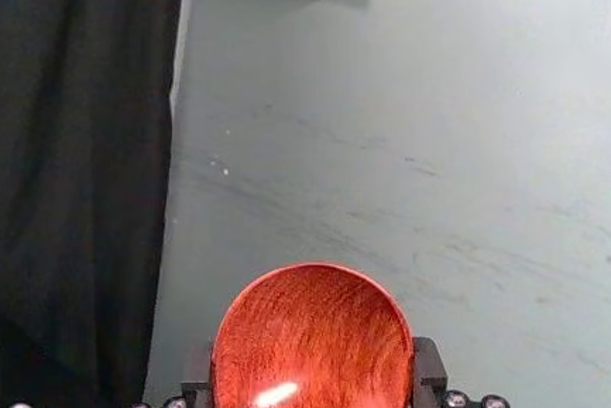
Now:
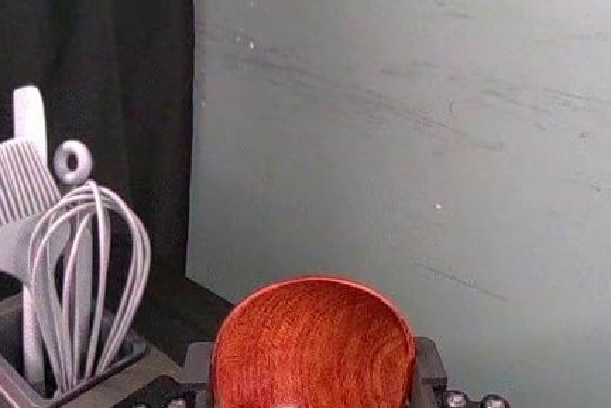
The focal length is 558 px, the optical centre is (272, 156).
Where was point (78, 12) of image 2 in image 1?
[57, 129]
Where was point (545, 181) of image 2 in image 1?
[504, 340]
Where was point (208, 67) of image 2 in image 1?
[182, 186]
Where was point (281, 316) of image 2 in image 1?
moved
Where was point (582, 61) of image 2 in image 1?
[539, 230]
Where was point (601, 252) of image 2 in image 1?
out of view
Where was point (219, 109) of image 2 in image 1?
[190, 228]
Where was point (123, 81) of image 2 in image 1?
[96, 195]
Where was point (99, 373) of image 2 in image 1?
out of view
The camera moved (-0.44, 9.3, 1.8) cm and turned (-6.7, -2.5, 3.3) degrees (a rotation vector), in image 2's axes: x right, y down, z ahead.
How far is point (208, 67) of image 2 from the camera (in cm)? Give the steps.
In image 1: (182, 186)
Lens distortion: small
Without the rotation = (182, 186) rotated by (6.7, 2.5, -3.3) degrees = (207, 125)
Parallax in y = 125 - 67 = 58 px
Pixels from centre = 125 - 156 = -31 px
Depth = (focal length · move down - pixels from centre · move ahead) / parallax = (558 · 9.3 - (-31) · 1.8) / 58 = (5189.4 - (-55.8)) / 58 = 5245.2 / 58 = 90.4 cm
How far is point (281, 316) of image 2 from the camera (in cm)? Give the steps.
In image 1: it moved, so can't triangulate
Depth by eye ≈ 16.6 cm
